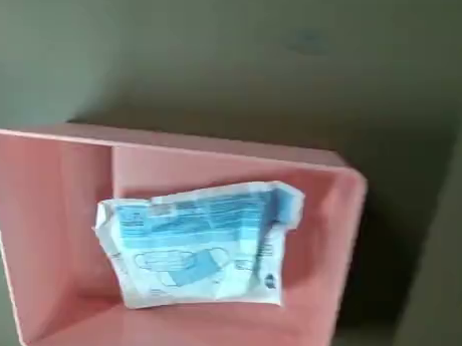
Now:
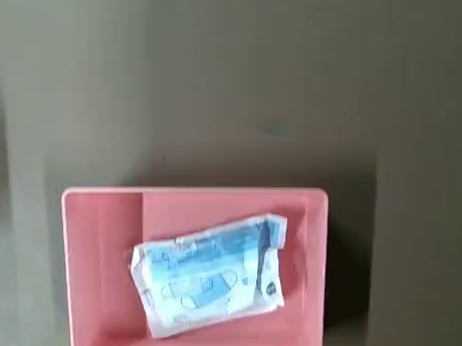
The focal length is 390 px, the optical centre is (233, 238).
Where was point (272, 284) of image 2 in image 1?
[271, 277]
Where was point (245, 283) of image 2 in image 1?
[238, 266]
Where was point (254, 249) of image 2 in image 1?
[253, 227]
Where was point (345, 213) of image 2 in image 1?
[396, 187]
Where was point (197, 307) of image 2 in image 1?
[177, 285]
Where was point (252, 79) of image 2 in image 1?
out of view
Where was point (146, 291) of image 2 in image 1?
[116, 255]
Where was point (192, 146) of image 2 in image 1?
[180, 66]
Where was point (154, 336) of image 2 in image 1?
[128, 306]
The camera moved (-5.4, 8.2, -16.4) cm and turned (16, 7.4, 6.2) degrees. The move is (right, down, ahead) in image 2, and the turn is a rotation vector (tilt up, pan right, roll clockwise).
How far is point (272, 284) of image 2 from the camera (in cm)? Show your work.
In image 1: (271, 277)
Lens distortion: small
Corrected for the turn = (271, 277) rotated by (-16, -7.4, -6.2) degrees = (232, 391)
Disparity in y = 391 - 284 = 107 px
Pixels from centre = 391 - 238 = 153 px
Depth = (focal length * move down - pixels from centre * move ahead) / disparity = (390 * 8.2 - 153 * (-16.4)) / 107 = (3198 - (-2509.2)) / 107 = 5707.2 / 107 = 53.3 cm
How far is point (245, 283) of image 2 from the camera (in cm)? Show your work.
In image 1: (238, 266)
Lens distortion: small
Corrected for the turn = (238, 266) rotated by (-16, -7.4, -6.2) degrees = (195, 383)
Disparity in y = 383 - 283 = 100 px
Pixels from centre = 383 - 238 = 145 px
Depth = (focal length * move down - pixels from centre * move ahead) / disparity = (390 * 8.2 - 145 * (-16.4)) / 100 = (3198 - (-2378)) / 100 = 5576 / 100 = 55.8 cm
